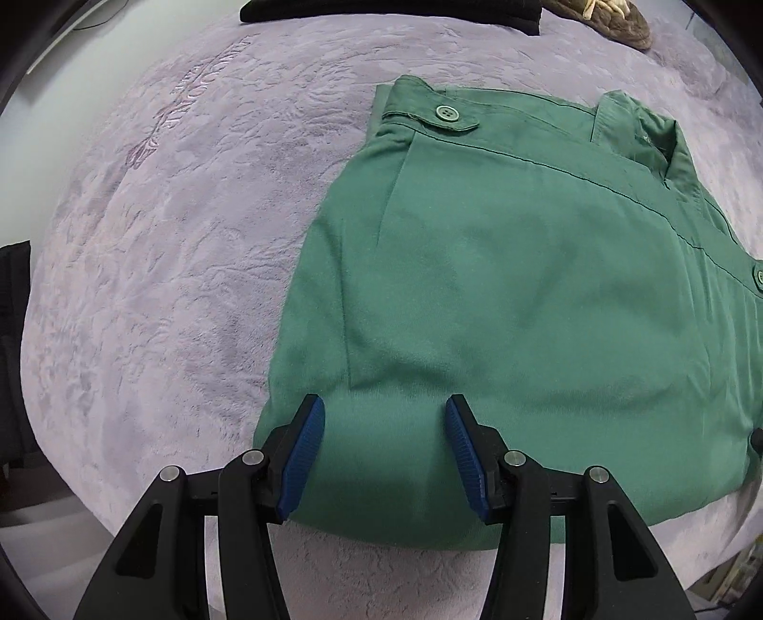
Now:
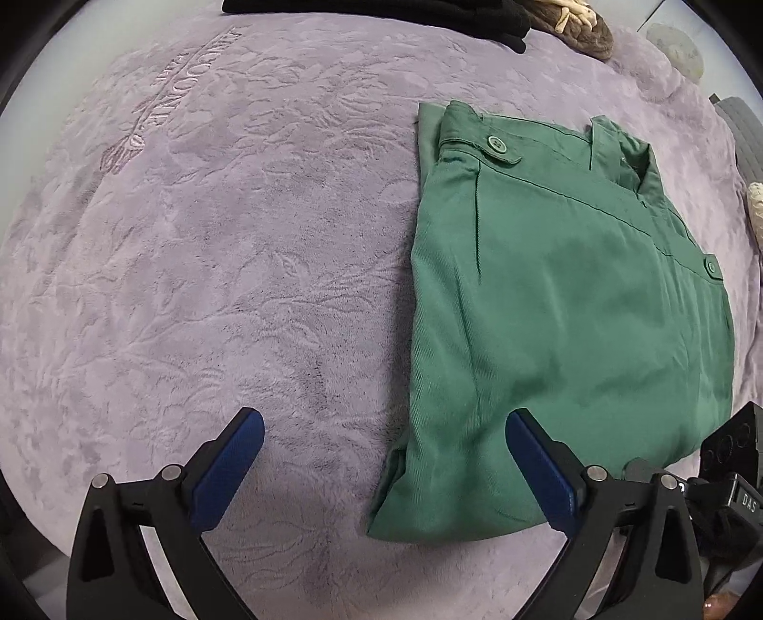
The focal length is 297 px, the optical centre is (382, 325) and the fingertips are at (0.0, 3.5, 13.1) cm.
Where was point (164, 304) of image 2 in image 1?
[149, 269]
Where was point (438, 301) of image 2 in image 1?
[318, 268]
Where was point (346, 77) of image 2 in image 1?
[321, 73]
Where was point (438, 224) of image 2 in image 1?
[342, 196]
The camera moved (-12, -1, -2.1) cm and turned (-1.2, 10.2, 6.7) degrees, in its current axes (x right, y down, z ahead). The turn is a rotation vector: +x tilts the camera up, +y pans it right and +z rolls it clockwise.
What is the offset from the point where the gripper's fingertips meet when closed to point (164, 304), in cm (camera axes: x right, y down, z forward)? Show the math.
In image 1: (149, 269)
Lens distortion: too large to triangulate
Depth by eye ≈ 13.4 cm
Right of the camera ≈ -12.3 cm
Down from the camera ≈ -1.2 cm
Offset = (right, down, depth) − fingertips = (-12.3, -1.2, 13.4) − (0.0, 3.5, 13.1) = (-12.3, -4.7, 0.3) cm
Between the fingers? no
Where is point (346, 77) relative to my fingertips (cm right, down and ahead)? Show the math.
In image 1: (321, 73)
Lens distortion: too large to triangulate
Depth by eye ≈ 18.8 cm
Right of the camera ≈ -3.1 cm
Down from the camera ≈ -21.4 cm
Offset = (right, down, depth) − fingertips = (-3.1, -21.4, 18.8) − (0.0, 3.5, 13.1) = (-3.1, -24.9, 5.7) cm
Between the fingers? no
